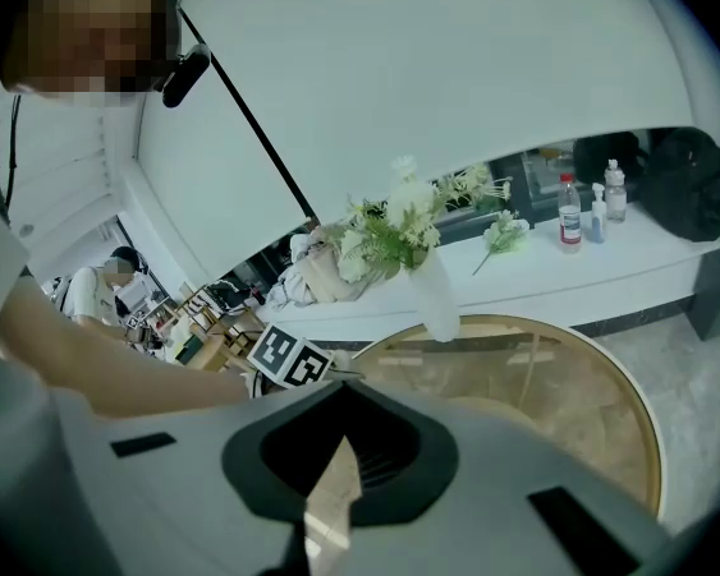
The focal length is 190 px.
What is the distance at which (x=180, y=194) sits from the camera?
1200 millimetres

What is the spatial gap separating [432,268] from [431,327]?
128mm

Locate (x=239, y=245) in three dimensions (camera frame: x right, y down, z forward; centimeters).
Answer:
(-89.7, -31.8, 127.6)

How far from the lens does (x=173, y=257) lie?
1.584m

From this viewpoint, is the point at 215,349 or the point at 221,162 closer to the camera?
the point at 221,162

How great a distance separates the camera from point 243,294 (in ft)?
4.146

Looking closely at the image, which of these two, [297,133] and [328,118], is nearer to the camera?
[328,118]

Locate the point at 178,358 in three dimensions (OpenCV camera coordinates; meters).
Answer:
(-1.401, 0.556, 1.094)

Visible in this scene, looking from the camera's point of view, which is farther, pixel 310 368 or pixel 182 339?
pixel 182 339

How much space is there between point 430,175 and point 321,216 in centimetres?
51.6

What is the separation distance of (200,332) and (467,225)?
181.6cm

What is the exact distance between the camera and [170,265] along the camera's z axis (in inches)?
69.86

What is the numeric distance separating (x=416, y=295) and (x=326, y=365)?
0.188 m

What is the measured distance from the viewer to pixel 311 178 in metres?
0.774

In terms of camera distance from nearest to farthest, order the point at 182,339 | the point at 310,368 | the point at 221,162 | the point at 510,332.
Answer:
the point at 310,368 → the point at 510,332 → the point at 221,162 → the point at 182,339

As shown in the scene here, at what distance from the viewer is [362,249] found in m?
0.239

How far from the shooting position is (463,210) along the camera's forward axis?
3.080ft

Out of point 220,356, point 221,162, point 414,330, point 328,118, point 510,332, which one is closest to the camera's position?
point 510,332

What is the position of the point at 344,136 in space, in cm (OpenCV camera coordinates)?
(-5.0, -57.2, 61.4)

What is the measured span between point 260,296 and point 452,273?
54.80 inches

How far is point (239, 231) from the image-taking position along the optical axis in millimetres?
1172

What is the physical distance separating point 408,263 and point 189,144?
1634mm

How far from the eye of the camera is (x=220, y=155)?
0.829 metres
